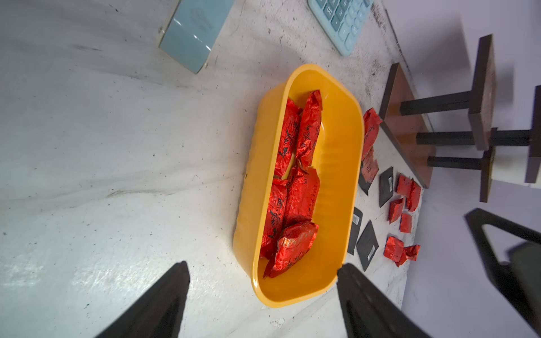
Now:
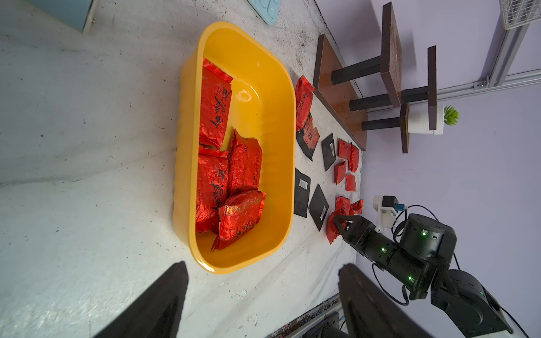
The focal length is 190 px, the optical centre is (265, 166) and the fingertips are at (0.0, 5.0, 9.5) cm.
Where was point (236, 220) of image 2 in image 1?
[290, 252]
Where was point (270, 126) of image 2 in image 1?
[331, 158]
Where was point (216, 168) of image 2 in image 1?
[276, 196]
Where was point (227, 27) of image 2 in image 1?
[312, 69]
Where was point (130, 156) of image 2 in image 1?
[209, 177]
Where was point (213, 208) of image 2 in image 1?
[270, 236]
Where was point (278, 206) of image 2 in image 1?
[329, 241]
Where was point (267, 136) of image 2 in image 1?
[327, 167]
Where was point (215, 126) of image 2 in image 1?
[281, 156]
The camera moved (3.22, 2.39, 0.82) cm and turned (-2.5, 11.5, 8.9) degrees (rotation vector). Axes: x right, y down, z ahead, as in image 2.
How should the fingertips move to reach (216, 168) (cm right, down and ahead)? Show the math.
Same point in image 1: (276, 196)
Lens distortion: small
Corrected for the turn = (276, 196) rotated by (2.5, -11.5, -8.9) degrees = (242, 189)
Parallax in x = 242 - 216 = 26 px
Pixels from centre = 242 - 265 = -23 px
Depth = (focal length * move right - pixels from centre * move ahead) / parallax = (190 * 3.22 - (-23) * 0.82) / 26 = (611.8 - (-18.86)) / 26 = 630.66 / 26 = 24.3 cm
Right of the camera = (x - centre x) * depth / focal length = (216 - 265) * 24.3 / 190 = -6.3 cm
Down from the camera = (y - centre y) * depth / focal length = (168 - 166) * 24.3 / 190 = 0.3 cm
Offset = (right, down, depth) - fingertips = (-6.3, 0.3, 24.3) - (0.0, 5.0, 9.5) = (-6.3, -4.7, 14.8) cm
If I closed now, would that point be between the fingertips? no
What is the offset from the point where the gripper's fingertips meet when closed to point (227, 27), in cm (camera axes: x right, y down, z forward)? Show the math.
Same point in image 1: (312, 69)
Lens distortion: small
Corrected for the turn = (312, 69) rotated by (2.5, -11.5, -8.9) degrees = (258, 57)
Parallax in x = 258 - 227 = 31 px
Pixels from centre = 258 - 265 = -7 px
Depth = (focal length * move right - pixels from centre * move ahead) / parallax = (190 * 3.22 - (-7) * 0.82) / 31 = (611.8 - (-5.74)) / 31 = 617.54 / 31 = 19.9 cm
Right of the camera: about -4.0 cm
Down from the camera: about -13.7 cm
Offset = (right, down, depth) - fingertips = (-4.0, -13.7, 19.9) - (0.0, 5.0, 9.5) = (-4.0, -18.7, 10.4) cm
If I closed now, would that point be between the fingertips? no
